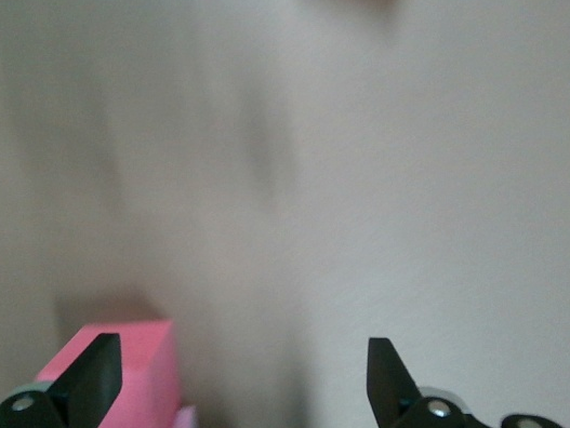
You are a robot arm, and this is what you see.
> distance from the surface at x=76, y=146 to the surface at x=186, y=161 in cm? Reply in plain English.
That's roughly 6.9 cm.
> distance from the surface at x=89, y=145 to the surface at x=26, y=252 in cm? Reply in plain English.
That's roughly 8.1 cm.
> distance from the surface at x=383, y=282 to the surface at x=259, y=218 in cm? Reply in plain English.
That's roughly 9.1 cm.
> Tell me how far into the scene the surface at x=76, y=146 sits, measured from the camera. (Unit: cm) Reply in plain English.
I'd say 25.3 cm.
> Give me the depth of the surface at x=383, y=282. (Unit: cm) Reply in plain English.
27.5 cm, roughly.
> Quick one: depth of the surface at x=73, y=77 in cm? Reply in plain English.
It's about 24.7 cm away.
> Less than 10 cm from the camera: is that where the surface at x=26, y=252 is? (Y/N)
N
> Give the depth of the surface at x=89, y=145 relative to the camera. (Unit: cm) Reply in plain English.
About 25.4 cm.
